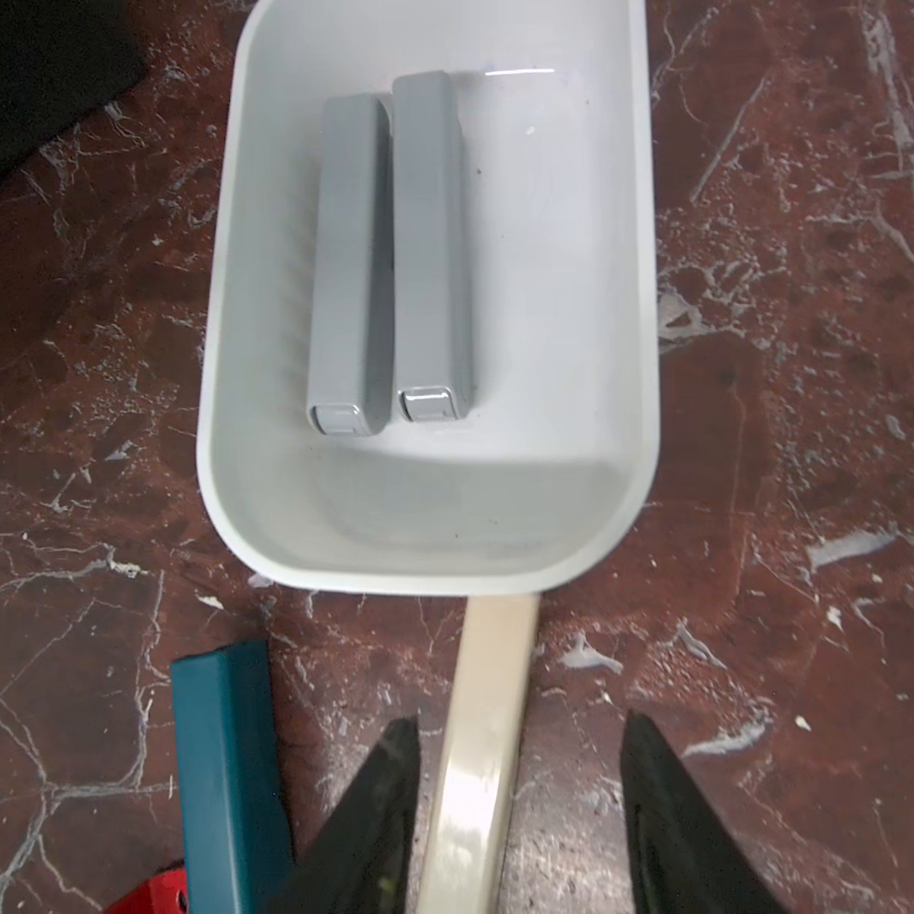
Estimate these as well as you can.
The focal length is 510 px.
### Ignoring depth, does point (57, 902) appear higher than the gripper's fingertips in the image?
no

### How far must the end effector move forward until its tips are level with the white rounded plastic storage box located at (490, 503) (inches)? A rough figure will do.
5

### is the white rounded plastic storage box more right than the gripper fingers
no

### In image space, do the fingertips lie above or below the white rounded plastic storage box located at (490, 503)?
below

